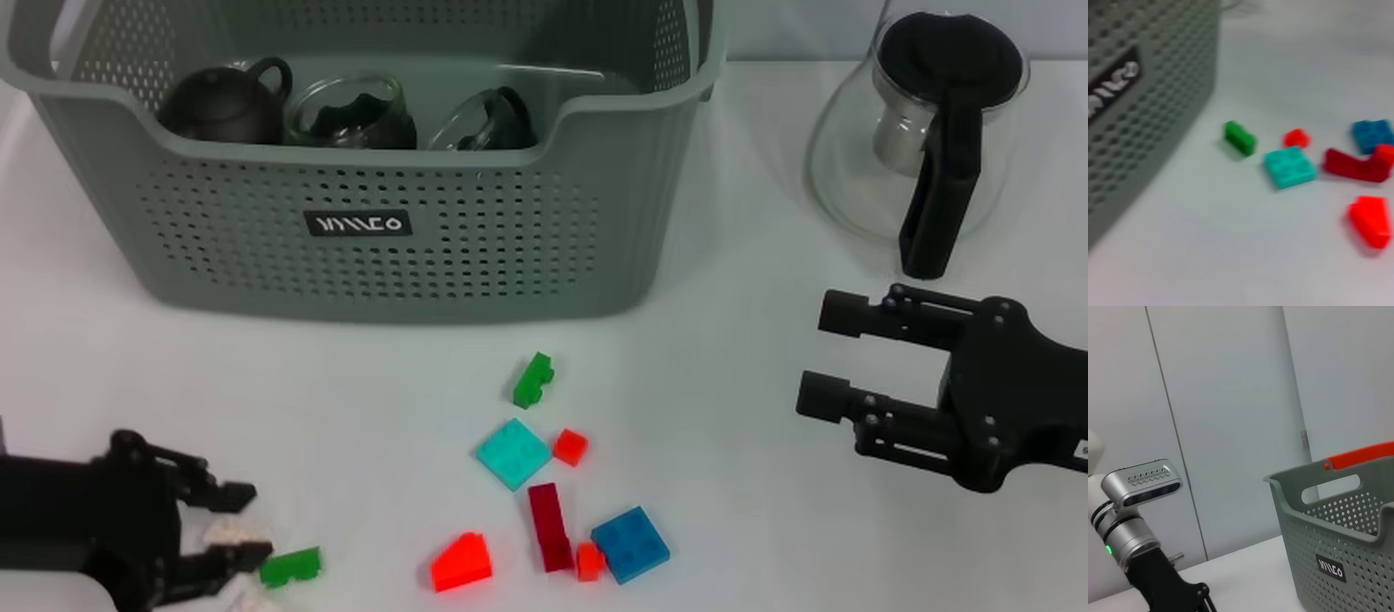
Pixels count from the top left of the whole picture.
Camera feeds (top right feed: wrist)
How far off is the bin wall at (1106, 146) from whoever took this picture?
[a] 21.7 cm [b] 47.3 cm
[a] 21.7 cm
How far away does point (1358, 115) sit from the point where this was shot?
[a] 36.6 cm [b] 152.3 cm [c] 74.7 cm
[a] 36.6 cm
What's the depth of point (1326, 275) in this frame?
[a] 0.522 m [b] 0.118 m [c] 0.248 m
[c] 0.248 m
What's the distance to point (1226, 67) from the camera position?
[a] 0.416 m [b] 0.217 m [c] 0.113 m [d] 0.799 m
[a] 0.416 m
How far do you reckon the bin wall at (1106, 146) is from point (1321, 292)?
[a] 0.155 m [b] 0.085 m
[a] 0.155 m
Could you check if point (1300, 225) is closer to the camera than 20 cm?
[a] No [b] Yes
[a] No
